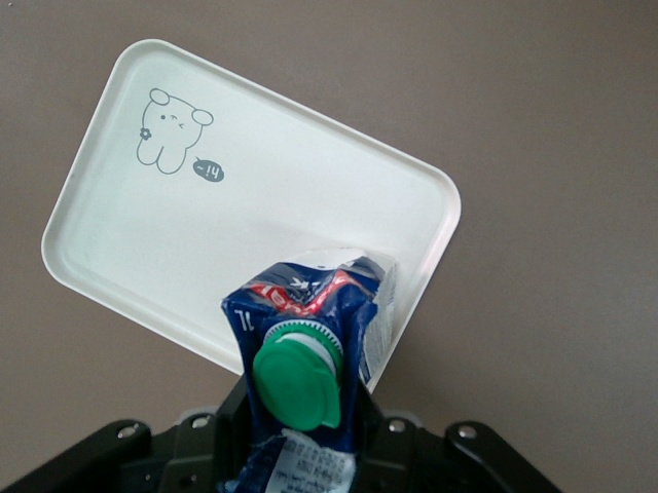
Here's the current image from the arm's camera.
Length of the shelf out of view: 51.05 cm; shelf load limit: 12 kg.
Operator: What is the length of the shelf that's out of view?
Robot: 51.05 cm
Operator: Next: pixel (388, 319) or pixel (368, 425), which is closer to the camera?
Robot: pixel (368, 425)
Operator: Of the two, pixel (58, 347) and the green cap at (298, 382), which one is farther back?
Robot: pixel (58, 347)
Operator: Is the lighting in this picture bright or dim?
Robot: Dim
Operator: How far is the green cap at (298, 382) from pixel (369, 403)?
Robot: 2.9 centimetres
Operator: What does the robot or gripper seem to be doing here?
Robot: Moving a carton over a tray
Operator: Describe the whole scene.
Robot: A black gripper at the bottom of the view holds a crumpled dark blue carton with a green cap. Behind it, a white rectangular tray with rounded corners and a small cartoon animal drawing lies at an angle on a plain brownish surface.
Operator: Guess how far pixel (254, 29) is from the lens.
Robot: 32.7 centimetres
